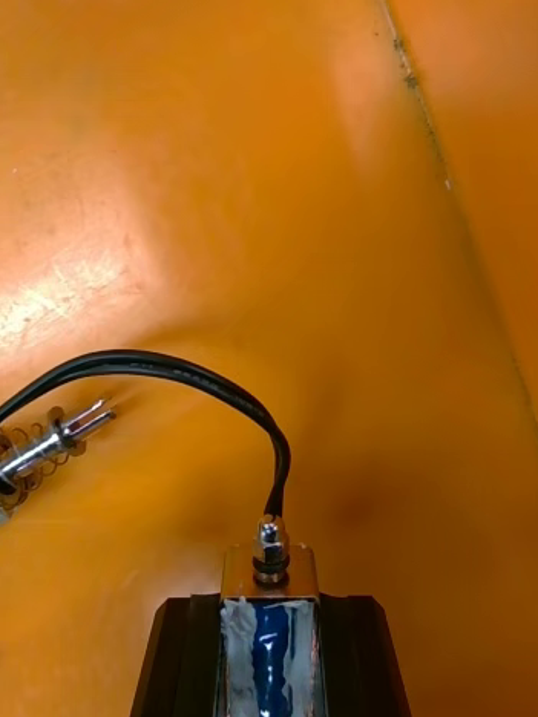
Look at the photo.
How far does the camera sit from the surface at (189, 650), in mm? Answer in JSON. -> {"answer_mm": 89}
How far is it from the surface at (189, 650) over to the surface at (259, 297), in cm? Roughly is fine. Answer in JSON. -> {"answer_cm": 6}
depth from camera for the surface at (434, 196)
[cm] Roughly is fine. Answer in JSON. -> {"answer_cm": 11}
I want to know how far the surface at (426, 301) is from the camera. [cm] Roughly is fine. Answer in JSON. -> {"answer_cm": 11}
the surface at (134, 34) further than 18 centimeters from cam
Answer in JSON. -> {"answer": false}
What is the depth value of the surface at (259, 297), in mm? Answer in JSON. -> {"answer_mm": 113}
